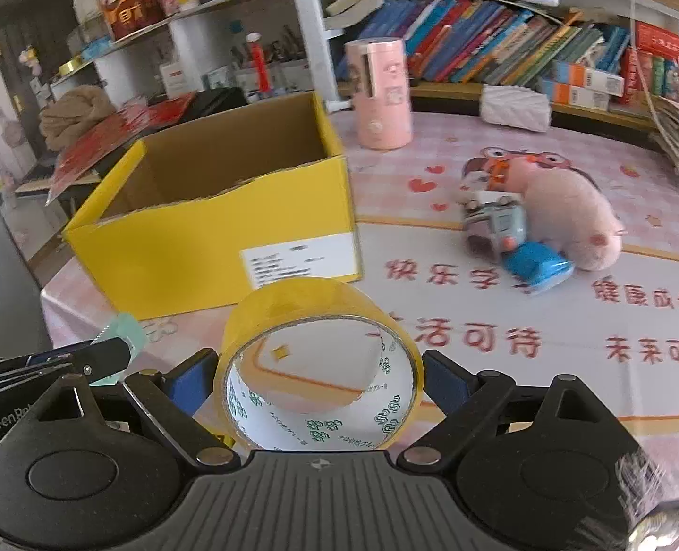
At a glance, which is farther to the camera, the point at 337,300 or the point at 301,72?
the point at 301,72

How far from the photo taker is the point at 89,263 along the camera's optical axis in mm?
248

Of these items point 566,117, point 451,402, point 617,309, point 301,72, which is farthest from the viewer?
point 301,72

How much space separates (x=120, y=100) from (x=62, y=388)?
1269 millimetres

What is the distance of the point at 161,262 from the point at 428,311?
0.717ft

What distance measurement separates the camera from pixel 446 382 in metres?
0.110

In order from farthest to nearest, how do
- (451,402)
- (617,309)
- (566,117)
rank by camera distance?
(566,117), (617,309), (451,402)

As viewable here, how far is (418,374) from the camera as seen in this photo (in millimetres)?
124

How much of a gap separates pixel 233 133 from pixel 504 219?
1.058 ft

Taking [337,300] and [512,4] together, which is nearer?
[337,300]

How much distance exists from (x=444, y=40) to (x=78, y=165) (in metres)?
0.896

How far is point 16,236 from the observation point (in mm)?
1658

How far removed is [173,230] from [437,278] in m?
0.218

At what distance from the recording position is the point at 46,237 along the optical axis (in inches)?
76.30

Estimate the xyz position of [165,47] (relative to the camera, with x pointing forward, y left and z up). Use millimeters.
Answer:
(947, 607, 811)

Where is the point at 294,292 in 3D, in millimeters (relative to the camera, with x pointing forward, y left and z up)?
(132, 17, -6)

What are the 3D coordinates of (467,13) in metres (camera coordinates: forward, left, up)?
(0.509, -0.257, 0.502)

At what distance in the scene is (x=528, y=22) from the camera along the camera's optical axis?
48.1 cm

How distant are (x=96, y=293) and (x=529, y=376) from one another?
1.466ft

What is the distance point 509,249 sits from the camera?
0.913 ft

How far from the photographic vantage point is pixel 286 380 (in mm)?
244

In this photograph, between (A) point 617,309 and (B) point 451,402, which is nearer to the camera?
(B) point 451,402

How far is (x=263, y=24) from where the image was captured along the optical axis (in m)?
0.820
